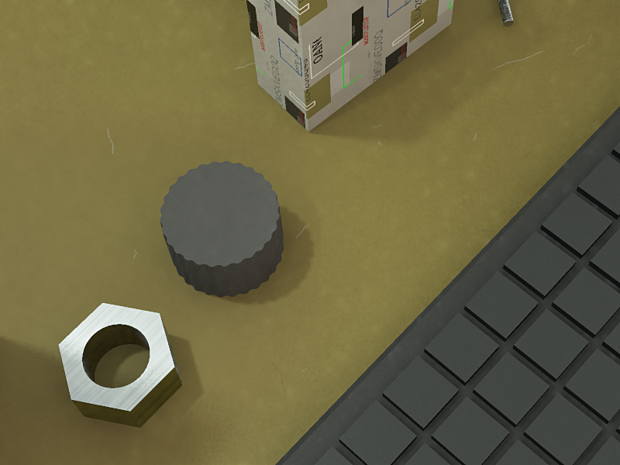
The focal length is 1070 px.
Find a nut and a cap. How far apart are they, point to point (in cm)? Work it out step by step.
Nut: pixel (108, 336), depth ≈ 33.6 cm
Cap: pixel (223, 228), depth ≈ 33.6 cm
Difference in the image plane ≈ 5.0 cm
Depth difference = 33.6 − 33.6 = 0.0 cm
Straight-line distance = √(difference in the image plane² + depth difference²) = √(5.0² + 0.0²) = 5.0 cm
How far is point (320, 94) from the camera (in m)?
0.365
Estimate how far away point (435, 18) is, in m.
0.385
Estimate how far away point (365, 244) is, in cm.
35.8
